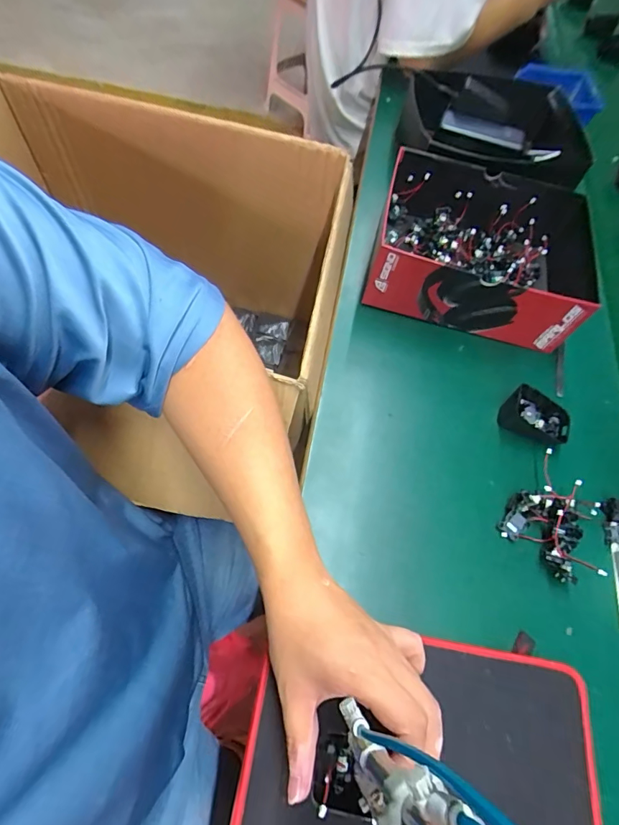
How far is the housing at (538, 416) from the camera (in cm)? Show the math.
Edge pixels: (501, 405), (568, 438)
Actual size: about 7.9 cm
Size in pixels = sqrt((568 - 501)^2 + (438 - 405)^2) = 75 px
Focal length: about 440 px
Depth = focal length * actual size / size in pixels = 440 * 7.9 / 75 = 46.3 cm
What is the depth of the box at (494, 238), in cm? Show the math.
Edge pixels: (376, 236), (599, 295)
Actual size: about 28.2 cm
Size in pixels = sqrt((599 - 376)^2 + (295 - 236)^2) = 231 px
Depth = focal length * actual size / size in pixels = 440 * 28.2 / 231 = 53.7 cm
